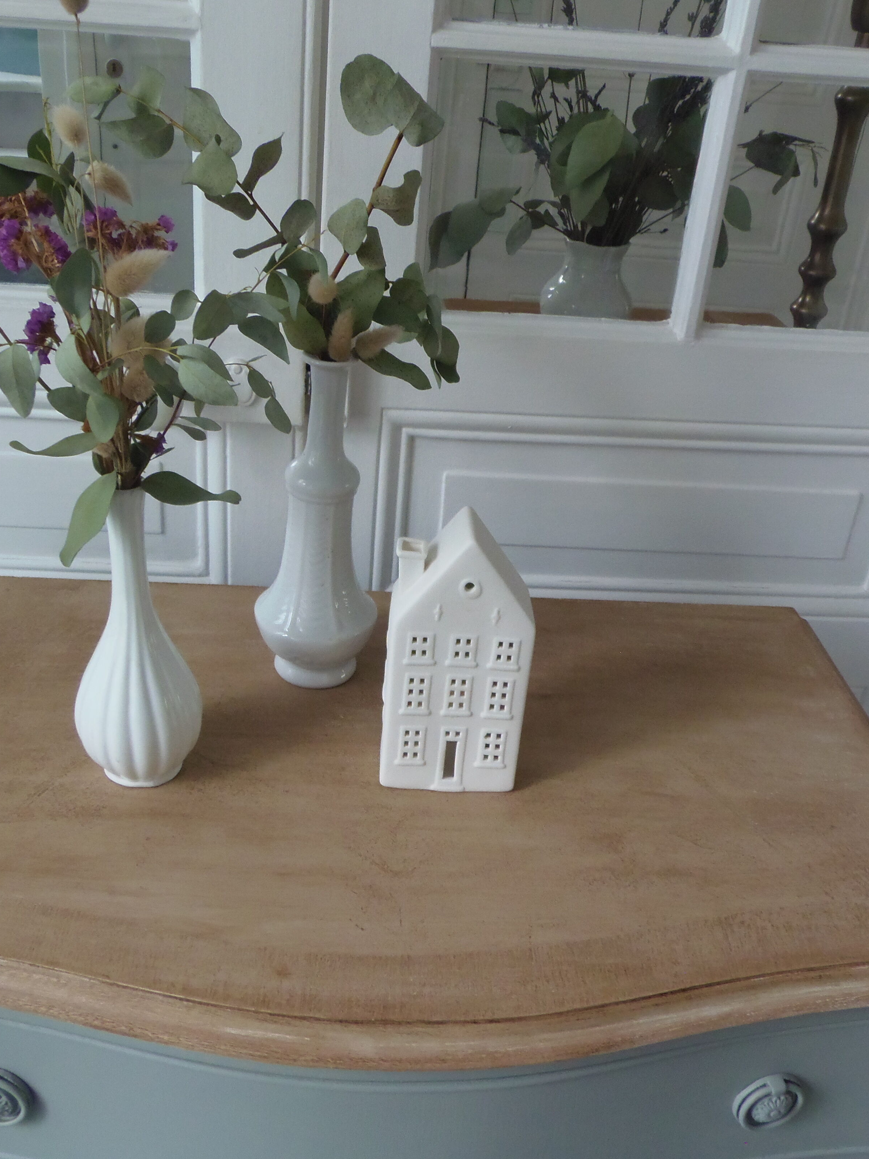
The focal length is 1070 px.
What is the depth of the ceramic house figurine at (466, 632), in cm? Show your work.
Endpoints: (470, 507), (443, 791)
Real size ~ 20.2 cm
Apparent size = sqrt((470 - 443)**2 + (791 - 507)**2) = 285 px
Distance = focal length * real size / apparent size = 1070 * 20.2 / 285 = 75.8 cm
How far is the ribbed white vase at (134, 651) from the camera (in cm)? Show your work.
Endpoints: (145, 495), (100, 767)
Real size ~ 18.9 cm
Apparent size = sqrt((145 - 100)**2 + (767 - 495)**2) = 276 px
Distance = focal length * real size / apparent size = 1070 * 18.9 / 276 = 73.3 cm
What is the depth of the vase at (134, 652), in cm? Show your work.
Endpoints: (145, 493), (98, 765)
Real size ~ 18.9 cm
Apparent size = sqrt((145 - 98)**2 + (765 - 493)**2) = 276 px
Distance = focal length * real size / apparent size = 1070 * 18.9 / 276 = 73.3 cm
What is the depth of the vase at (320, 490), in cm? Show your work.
Endpoints: (351, 362), (281, 676)
Real size ~ 25.4 cm
Apparent size = sqrt((351 - 281)**2 + (676 - 362)**2) = 322 px
Distance = focal length * real size / apparent size = 1070 * 25.4 / 322 = 84.4 cm
